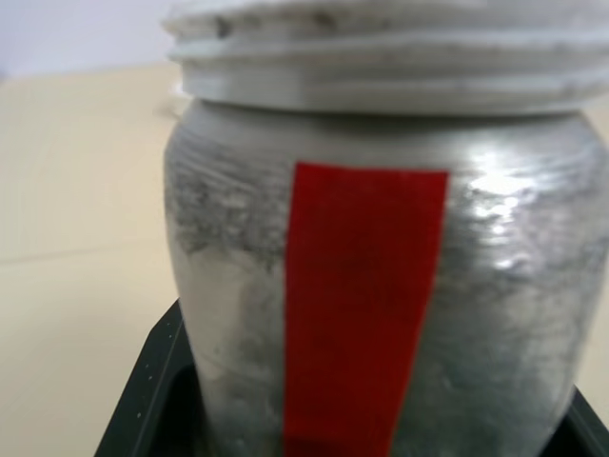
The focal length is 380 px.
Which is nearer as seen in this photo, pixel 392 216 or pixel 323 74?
pixel 392 216

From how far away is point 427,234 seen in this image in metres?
0.077

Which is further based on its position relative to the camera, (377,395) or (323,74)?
(323,74)

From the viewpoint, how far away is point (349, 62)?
0.119 metres

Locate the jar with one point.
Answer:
(381, 287)

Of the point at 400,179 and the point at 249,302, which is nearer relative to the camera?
the point at 249,302

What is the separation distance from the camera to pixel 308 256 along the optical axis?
6.6cm

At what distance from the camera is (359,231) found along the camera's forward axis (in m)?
0.071

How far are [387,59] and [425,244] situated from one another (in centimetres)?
7.8

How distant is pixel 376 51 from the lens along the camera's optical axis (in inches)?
4.69

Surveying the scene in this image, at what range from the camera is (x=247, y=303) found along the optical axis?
2.37 inches

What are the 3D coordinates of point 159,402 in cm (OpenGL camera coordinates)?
(-2.3, -2.7, -5.8)

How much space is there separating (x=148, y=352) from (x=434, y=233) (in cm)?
6.1

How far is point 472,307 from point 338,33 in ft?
0.310

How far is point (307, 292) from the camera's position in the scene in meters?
0.061

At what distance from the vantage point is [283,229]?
7.5cm

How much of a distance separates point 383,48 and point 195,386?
0.366 feet

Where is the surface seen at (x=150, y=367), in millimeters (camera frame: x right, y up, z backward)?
(-26, -23, -63)
